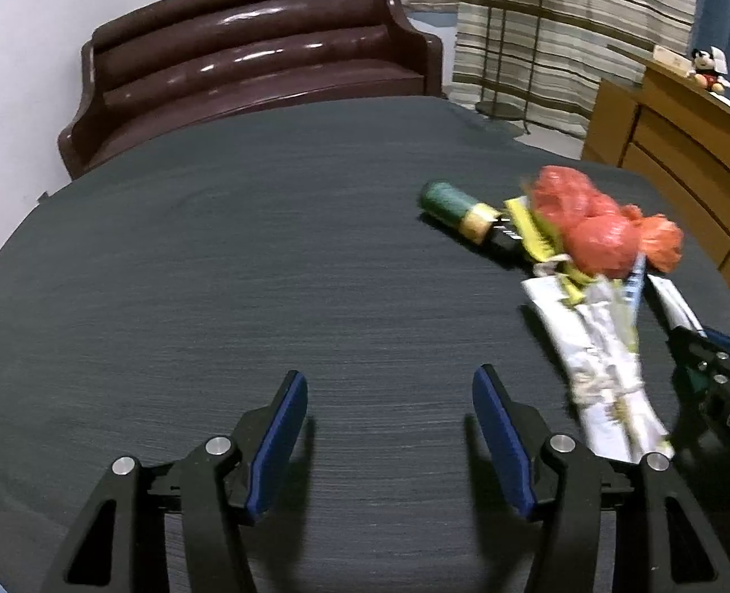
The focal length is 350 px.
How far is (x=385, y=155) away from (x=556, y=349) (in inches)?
8.51

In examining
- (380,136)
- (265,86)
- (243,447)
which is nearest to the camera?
(243,447)

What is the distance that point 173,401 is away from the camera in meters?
0.14

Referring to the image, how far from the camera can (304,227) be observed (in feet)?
0.71

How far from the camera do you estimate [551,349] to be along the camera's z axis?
0.15m

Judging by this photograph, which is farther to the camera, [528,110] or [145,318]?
[528,110]

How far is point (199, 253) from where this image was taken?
20.8 cm

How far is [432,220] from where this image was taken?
8.46 inches

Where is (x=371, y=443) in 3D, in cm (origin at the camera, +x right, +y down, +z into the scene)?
(0.2, 5.6, 12.4)

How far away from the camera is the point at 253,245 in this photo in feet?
0.68

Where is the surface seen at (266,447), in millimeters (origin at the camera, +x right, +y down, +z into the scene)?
(-25, 37, 77)

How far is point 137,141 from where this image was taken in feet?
3.75

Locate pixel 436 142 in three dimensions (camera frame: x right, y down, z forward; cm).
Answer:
(6.9, -15.4, 31.7)

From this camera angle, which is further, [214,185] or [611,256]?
[214,185]

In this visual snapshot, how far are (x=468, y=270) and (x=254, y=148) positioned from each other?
25.7cm

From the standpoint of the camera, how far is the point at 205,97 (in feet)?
4.47

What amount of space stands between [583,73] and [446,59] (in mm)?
847

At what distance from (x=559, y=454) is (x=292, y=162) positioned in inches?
11.37

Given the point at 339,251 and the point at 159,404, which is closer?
the point at 159,404

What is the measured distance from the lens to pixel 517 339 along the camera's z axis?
0.15 metres

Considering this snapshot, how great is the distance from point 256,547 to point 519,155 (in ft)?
1.13

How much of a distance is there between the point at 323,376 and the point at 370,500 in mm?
56

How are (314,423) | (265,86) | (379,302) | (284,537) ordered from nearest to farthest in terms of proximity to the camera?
(284,537) → (314,423) → (379,302) → (265,86)
